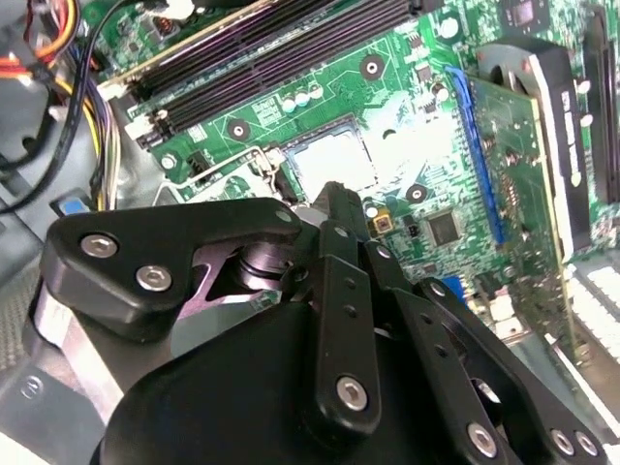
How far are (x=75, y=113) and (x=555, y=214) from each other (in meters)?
0.220

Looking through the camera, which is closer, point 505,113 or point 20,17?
point 505,113

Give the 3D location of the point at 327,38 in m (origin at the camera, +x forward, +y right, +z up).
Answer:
(0.178, 0.009, 0.090)

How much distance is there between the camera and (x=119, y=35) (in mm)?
181

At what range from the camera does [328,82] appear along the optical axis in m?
0.192

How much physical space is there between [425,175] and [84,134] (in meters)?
0.193

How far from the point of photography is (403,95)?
0.638 ft

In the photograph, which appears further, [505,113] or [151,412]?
[505,113]

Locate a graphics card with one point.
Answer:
(528,146)

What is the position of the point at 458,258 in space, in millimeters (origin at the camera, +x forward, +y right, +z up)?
(245, 96, -18)

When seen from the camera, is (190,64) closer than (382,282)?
No

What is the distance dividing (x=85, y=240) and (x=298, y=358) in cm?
4.6

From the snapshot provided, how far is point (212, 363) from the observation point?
6.5cm

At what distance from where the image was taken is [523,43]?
0.439 feet

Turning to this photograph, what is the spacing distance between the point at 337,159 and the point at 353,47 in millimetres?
55

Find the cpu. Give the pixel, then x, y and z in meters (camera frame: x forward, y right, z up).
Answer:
(329,160), at (0.207, 0.011, 0.038)

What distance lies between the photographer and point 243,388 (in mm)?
63

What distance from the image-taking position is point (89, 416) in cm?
12.8

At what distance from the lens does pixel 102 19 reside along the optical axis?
0.164m
